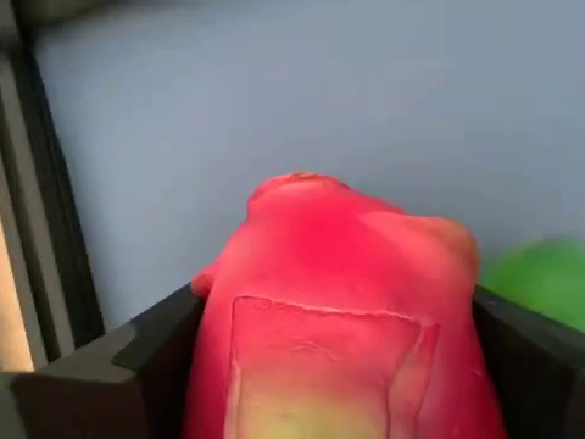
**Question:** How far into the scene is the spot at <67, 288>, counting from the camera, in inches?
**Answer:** 5.9 in

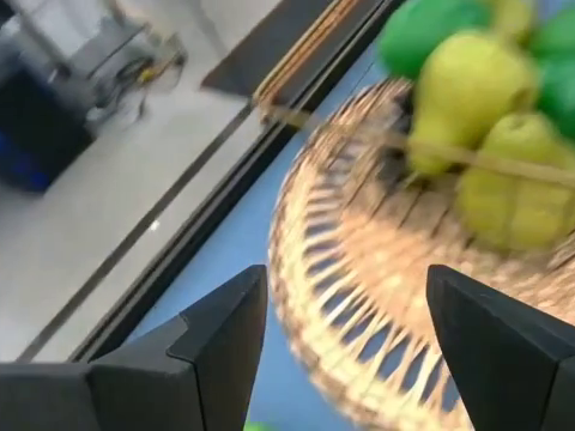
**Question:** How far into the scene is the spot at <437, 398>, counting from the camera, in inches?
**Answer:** 8.7 in

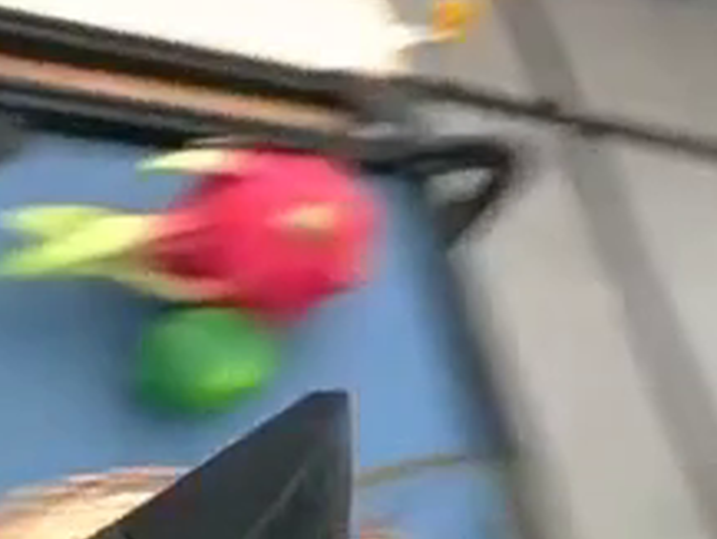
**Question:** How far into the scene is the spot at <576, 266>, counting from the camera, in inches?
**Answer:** 85.8 in

